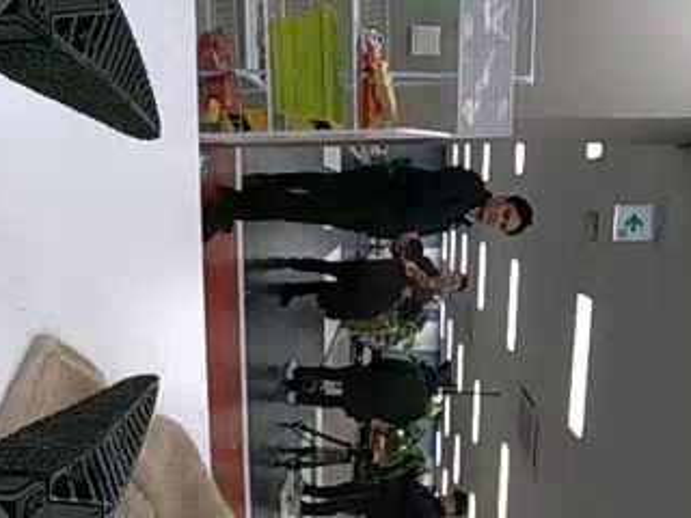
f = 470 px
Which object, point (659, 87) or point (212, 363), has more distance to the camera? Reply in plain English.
Point (212, 363) is deeper.
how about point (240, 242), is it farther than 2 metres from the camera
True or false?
true
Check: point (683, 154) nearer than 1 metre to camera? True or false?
false
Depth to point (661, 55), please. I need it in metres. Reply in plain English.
I'd say 1.94 metres.
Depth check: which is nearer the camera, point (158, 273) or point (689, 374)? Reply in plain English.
Point (158, 273) is nearer the lens.
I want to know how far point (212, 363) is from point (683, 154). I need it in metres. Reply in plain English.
About 3.02 metres, straight-line.
